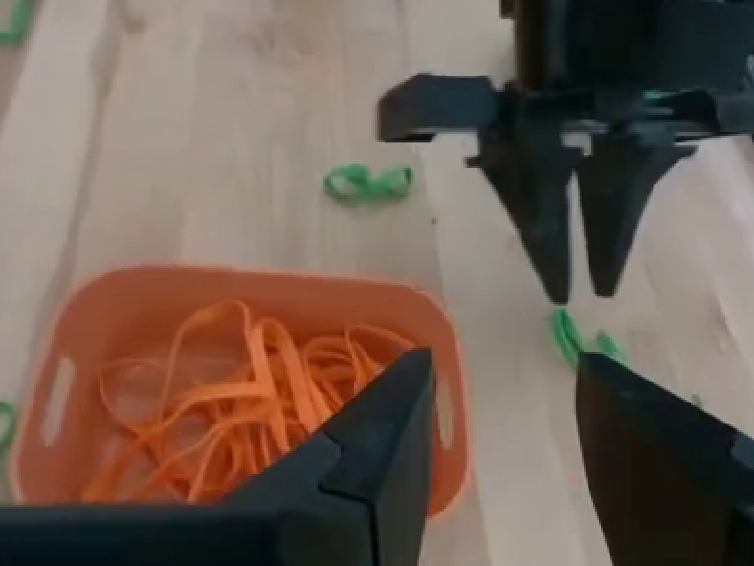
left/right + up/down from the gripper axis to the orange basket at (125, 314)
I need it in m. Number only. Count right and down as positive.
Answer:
(-0.144, 0.051)
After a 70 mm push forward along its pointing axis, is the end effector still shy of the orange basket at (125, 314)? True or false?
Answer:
true
